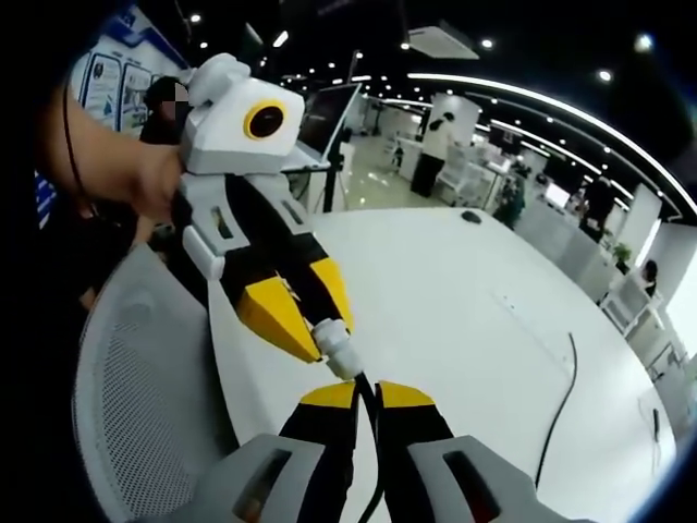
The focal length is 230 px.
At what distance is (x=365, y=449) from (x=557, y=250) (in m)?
1.112

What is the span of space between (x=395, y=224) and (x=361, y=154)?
4686 millimetres

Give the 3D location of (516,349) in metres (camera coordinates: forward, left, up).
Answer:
(0.369, -0.321, -0.159)

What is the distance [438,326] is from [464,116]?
6188 millimetres

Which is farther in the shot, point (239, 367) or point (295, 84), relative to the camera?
point (295, 84)

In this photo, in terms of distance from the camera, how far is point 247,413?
0.218 metres

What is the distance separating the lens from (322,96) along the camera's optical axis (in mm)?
611

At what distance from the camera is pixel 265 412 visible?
22.5 centimetres

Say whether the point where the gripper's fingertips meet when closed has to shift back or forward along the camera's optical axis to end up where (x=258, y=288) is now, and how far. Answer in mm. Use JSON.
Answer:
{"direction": "back", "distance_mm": 19}

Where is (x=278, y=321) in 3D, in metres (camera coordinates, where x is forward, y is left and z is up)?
(0.105, 0.039, -0.025)

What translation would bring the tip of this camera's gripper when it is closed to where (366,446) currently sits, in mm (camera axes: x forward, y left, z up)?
(90, -5, -146)

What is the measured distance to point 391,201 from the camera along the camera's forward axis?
10.242 feet

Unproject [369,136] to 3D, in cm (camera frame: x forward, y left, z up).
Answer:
(495.0, -26.8, 327.8)

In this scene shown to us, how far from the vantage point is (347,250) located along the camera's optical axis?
53.0 cm

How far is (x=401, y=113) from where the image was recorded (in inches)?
185.40

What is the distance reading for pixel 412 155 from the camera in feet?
12.296

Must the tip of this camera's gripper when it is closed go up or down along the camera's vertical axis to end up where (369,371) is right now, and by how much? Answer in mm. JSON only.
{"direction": "down", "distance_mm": 79}

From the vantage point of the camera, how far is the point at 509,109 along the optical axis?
12.318 ft

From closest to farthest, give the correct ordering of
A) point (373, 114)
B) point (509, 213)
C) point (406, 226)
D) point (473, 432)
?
point (473, 432)
point (406, 226)
point (509, 213)
point (373, 114)

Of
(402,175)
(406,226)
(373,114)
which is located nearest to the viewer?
(406,226)

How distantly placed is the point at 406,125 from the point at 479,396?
19.459 ft

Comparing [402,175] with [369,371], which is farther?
[402,175]

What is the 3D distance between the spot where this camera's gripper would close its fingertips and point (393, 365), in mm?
210

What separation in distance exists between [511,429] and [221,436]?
0.408 m

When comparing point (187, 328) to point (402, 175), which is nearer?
point (187, 328)

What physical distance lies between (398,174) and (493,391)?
14.540 ft

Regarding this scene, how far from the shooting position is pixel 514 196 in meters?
2.010
